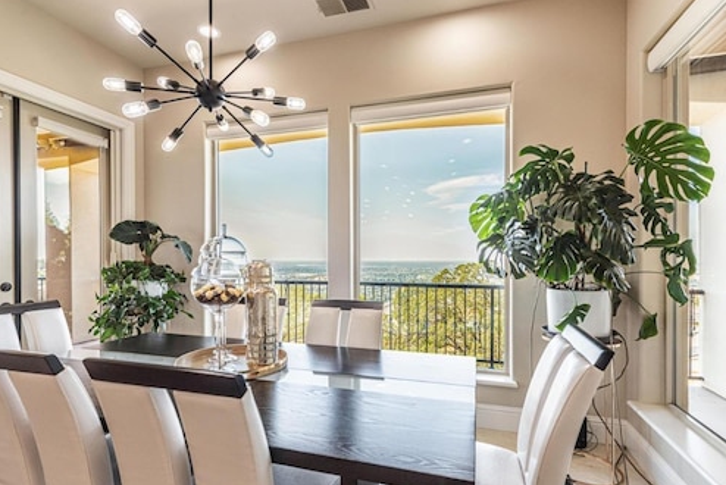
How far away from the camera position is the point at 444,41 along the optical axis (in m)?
3.31

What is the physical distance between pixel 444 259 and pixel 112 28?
3.36m

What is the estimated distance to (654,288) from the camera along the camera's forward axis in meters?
2.65

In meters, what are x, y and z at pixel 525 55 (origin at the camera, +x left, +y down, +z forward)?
(-1.18, -1.36, 3.14)

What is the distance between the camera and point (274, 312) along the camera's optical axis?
1882mm

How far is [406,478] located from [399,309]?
2.68 m

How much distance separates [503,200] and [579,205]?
46 centimetres

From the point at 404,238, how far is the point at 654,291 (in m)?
1.74

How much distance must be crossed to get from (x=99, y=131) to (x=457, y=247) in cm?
343

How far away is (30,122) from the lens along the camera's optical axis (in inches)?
126

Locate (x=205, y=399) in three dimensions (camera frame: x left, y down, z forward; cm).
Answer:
(37, 36, 93)

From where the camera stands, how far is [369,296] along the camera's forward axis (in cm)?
364

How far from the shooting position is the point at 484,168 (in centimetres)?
332

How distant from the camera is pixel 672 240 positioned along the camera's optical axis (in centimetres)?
226

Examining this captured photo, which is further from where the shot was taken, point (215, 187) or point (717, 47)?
point (215, 187)

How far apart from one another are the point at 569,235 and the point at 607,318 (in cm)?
53

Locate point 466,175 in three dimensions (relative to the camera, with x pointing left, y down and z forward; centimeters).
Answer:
(-82, -52, 336)

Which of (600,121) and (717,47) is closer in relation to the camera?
(717,47)

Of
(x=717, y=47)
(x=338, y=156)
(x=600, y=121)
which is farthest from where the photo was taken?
(x=338, y=156)

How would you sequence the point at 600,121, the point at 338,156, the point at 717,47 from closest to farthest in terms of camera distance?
the point at 717,47 < the point at 600,121 < the point at 338,156

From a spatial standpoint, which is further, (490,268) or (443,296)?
(443,296)

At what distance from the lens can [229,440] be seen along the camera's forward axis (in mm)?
944

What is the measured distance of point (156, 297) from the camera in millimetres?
3463
